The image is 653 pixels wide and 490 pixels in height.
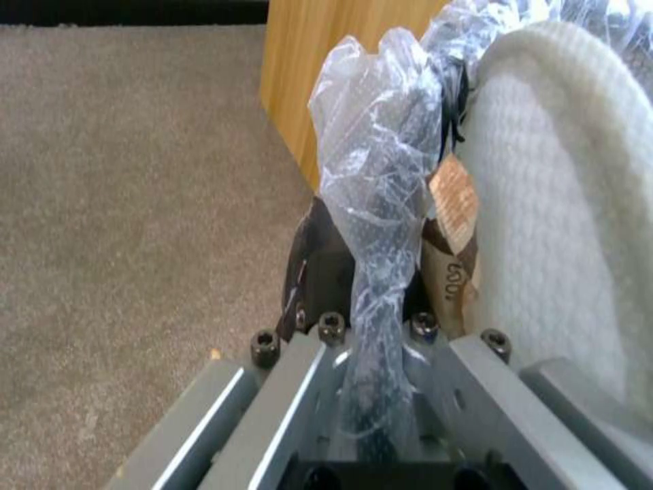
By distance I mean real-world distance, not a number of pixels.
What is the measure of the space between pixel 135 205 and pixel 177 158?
0.11 metres

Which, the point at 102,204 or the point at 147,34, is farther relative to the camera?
the point at 147,34

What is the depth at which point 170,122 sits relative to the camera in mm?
630

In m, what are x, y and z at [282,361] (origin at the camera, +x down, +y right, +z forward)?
(0.023, -0.011, 0.088)

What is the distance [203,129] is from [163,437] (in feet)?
2.11

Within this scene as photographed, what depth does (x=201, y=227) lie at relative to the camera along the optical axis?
529mm

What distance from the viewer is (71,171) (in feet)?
1.68

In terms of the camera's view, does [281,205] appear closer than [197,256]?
No

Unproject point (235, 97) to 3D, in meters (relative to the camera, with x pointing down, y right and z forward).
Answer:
(-0.246, -0.196, 0.726)

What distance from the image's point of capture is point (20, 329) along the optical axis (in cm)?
38.5

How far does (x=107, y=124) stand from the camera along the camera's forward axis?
58.2 cm

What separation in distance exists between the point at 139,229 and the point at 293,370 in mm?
493

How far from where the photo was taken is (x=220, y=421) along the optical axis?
0.252ft

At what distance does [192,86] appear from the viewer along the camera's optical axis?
2.313 ft

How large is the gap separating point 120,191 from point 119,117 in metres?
0.14

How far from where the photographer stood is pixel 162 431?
7.0 cm

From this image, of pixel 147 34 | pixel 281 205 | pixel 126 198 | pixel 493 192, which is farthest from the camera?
pixel 147 34

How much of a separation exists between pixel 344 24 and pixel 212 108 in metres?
0.33

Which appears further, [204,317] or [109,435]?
[204,317]

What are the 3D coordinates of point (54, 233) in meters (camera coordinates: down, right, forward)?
(-0.014, -0.372, 0.454)

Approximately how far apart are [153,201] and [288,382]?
20.66 inches

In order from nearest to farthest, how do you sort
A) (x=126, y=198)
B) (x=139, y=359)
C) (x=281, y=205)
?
(x=139, y=359) < (x=126, y=198) < (x=281, y=205)

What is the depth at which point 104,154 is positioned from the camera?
547mm
